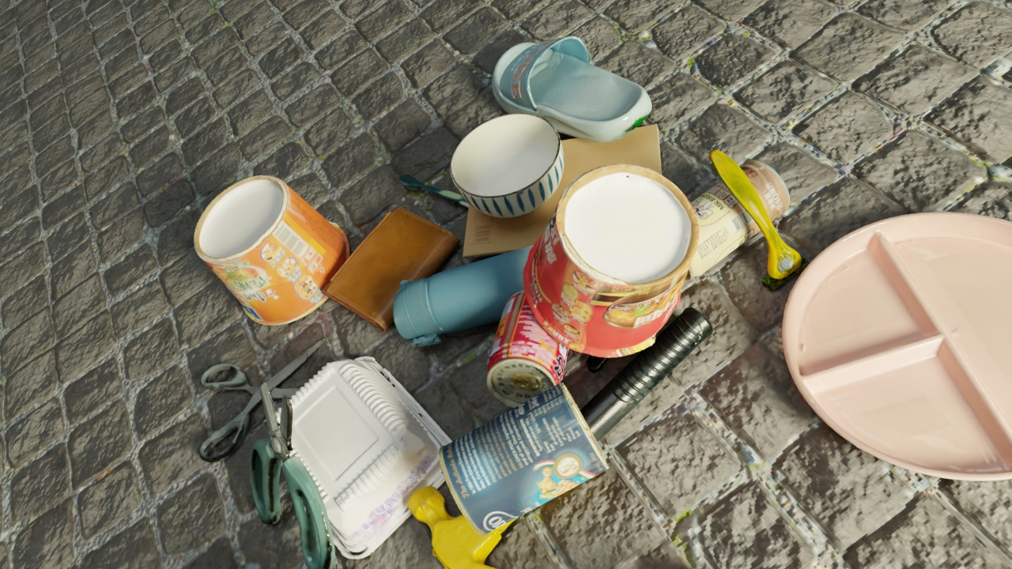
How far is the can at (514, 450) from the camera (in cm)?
55.7
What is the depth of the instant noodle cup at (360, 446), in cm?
67.1
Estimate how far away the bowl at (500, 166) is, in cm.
75.3
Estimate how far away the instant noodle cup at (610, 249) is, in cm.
58.6
